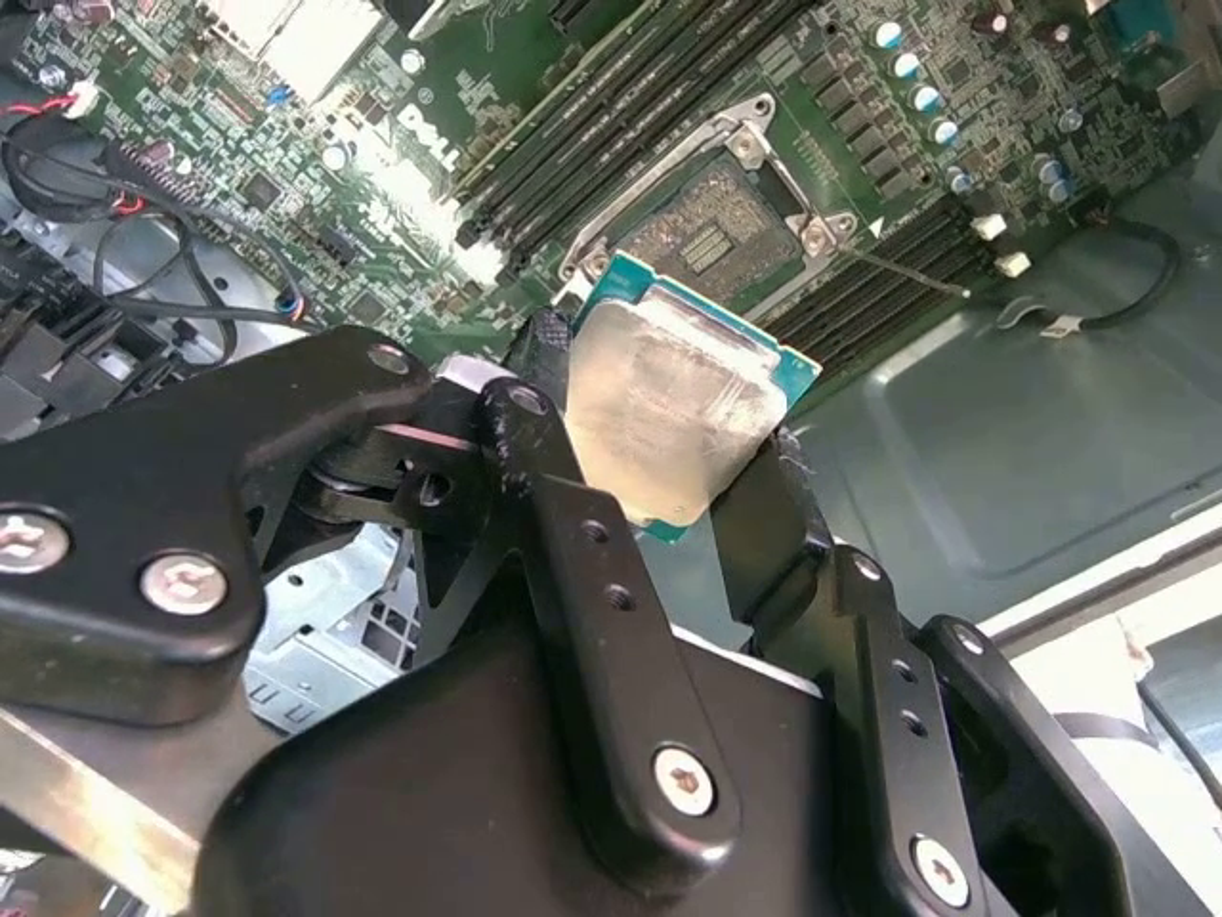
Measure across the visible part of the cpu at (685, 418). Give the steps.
True size: about 4.1 cm
Opposite edges: (571, 352), (750, 457)
Size in the image = sqrt((750 - 571)^2 + (457 - 352)^2) = 208 px
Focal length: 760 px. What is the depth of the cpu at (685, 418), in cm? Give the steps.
Distance = focal length * true size / size in the image = 760 * 4.1 / 208 = 15.0 cm
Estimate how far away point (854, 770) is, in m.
0.077
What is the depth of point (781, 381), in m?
0.141
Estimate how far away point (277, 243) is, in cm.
30.1
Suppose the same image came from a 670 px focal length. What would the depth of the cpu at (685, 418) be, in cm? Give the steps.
Distance = focal length * true size / size in the image = 670 * 4.1 / 208 = 13.2 cm
